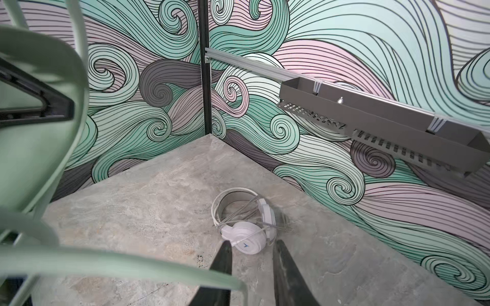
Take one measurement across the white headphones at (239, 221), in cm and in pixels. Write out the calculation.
Physical size ≈ 15.5 cm
Edges: (221, 235), (266, 202)
Apparent size = √((266 - 221)² + (235 - 202)²) = 56 px
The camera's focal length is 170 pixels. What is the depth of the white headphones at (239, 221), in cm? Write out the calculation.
Depth = focal length · physical size / apparent size = 170 · 15.5 / 56 = 47.1 cm
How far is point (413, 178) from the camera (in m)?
0.473
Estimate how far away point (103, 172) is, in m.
0.683
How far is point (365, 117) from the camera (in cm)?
35.4
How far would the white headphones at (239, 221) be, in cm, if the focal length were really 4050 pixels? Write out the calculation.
Depth = focal length · physical size / apparent size = 4050 · 15.5 / 56 = 1121.0 cm
